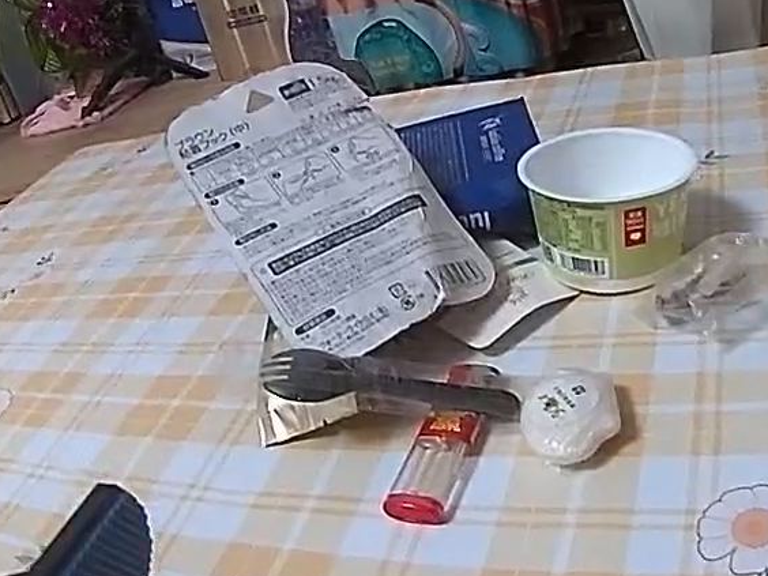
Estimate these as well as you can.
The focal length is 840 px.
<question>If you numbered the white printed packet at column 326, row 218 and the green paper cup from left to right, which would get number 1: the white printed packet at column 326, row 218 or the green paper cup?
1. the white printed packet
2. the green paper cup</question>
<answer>1</answer>
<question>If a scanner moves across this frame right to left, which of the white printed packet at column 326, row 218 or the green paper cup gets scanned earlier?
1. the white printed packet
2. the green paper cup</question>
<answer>2</answer>
